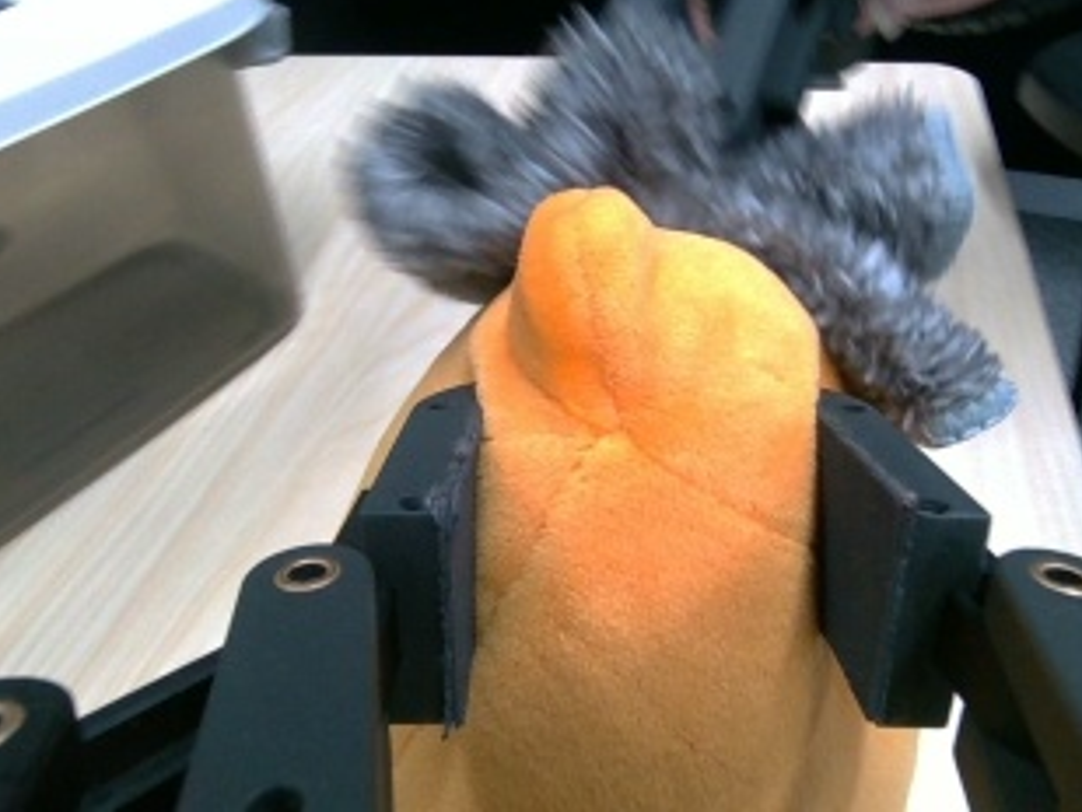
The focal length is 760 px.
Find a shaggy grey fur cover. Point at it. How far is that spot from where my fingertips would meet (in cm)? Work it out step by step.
Where the fingertips would meet: pixel (635, 443), depth ≈ 11.4 cm
Shaggy grey fur cover: pixel (842, 201), depth ≈ 11.4 cm
Forward = object depth - fingertip depth = 11.4 - 11.4 = 0.0 cm
Right of the fingertips ≈ 3.1 cm
Down from the fingertips ≈ -3.6 cm
Total distance = √(forward² + right² + down²) = √(0.0² + 3.1² + (-3.6)²) = 4.8 cm
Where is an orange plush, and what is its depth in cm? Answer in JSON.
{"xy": [660, 698], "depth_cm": 7.8}
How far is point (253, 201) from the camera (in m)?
0.283
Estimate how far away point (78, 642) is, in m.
0.228
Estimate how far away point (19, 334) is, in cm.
23.1
